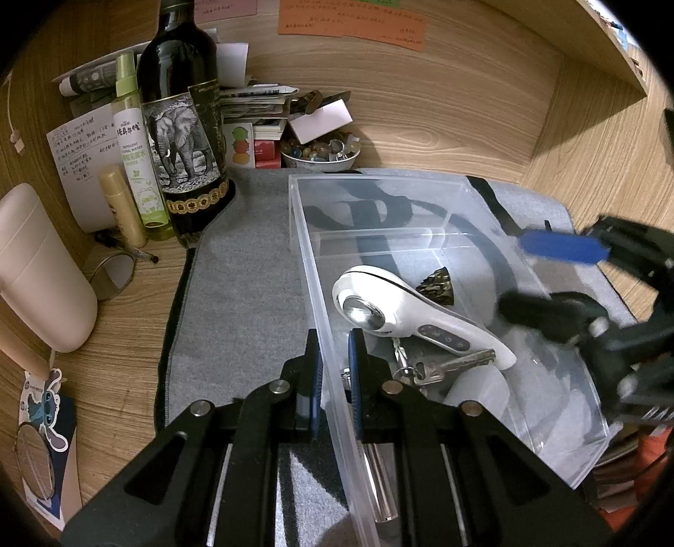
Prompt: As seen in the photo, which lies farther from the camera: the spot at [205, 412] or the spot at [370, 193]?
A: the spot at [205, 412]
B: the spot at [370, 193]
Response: B

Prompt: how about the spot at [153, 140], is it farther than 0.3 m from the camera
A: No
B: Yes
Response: A

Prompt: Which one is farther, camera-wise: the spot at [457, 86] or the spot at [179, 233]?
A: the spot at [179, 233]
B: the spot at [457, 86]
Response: B

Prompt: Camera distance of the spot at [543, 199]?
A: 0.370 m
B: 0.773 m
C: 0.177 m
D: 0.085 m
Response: A

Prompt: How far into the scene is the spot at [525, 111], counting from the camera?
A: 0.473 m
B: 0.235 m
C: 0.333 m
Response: C

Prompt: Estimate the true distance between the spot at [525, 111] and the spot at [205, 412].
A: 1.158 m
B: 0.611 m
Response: B

